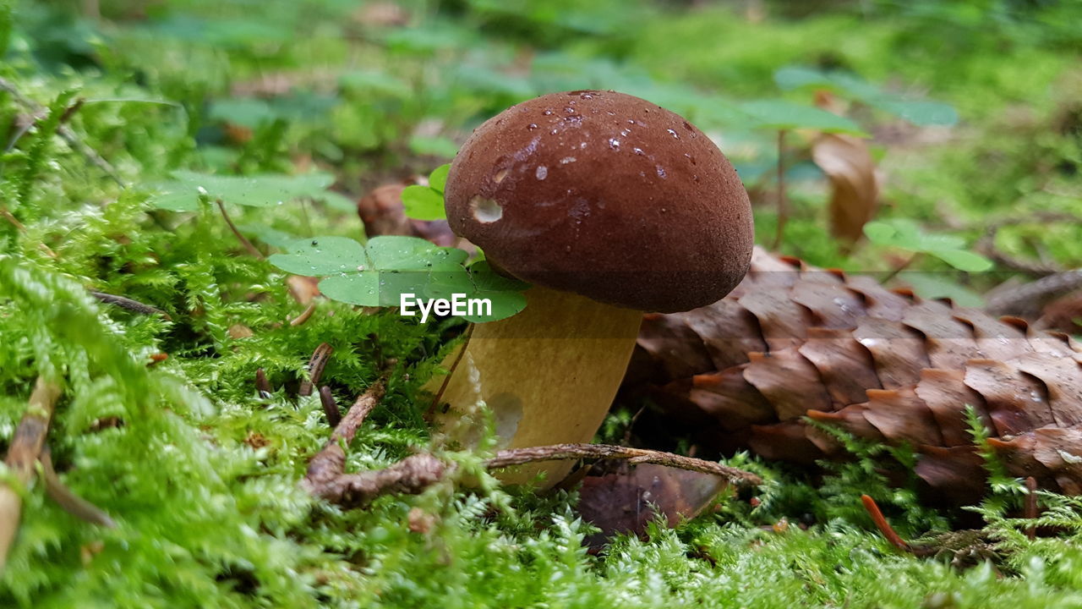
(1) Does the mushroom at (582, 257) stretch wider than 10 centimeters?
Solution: No
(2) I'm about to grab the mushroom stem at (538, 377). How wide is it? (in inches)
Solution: Close to 0.9 inches.
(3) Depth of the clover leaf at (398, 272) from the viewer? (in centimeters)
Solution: Around 12.8 centimeters.
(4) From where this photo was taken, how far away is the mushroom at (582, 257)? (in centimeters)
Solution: It's about 10.5 centimeters away.
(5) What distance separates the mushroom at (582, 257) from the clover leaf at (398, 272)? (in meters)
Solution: Just about 0.037 meters.
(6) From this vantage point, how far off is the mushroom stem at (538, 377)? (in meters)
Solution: Estimated at 0.125 meters.
